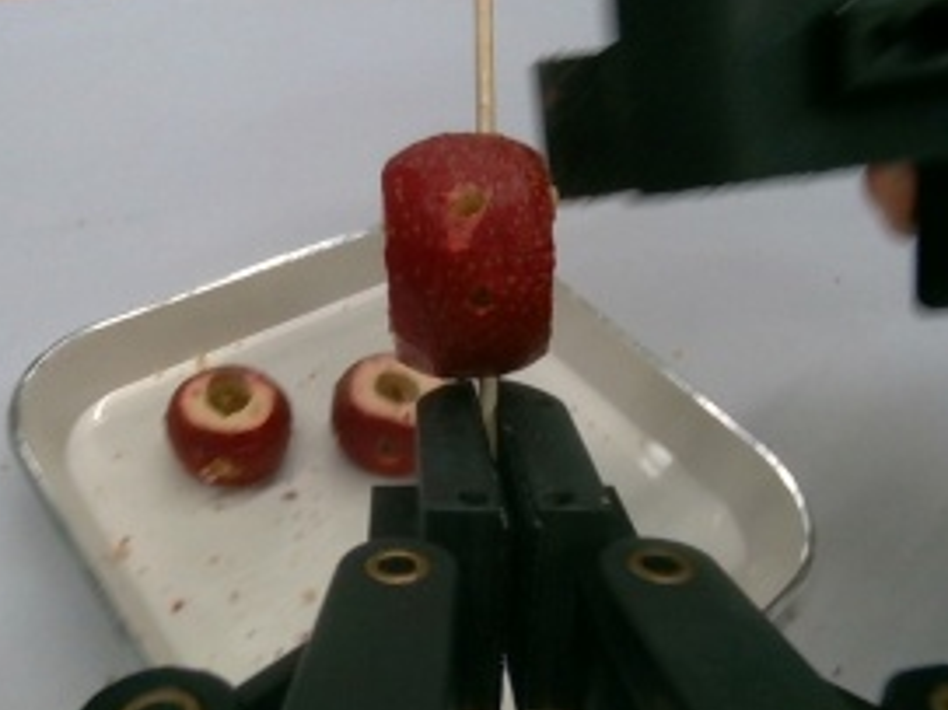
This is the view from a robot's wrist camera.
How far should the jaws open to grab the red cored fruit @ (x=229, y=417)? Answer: about 2.7 cm
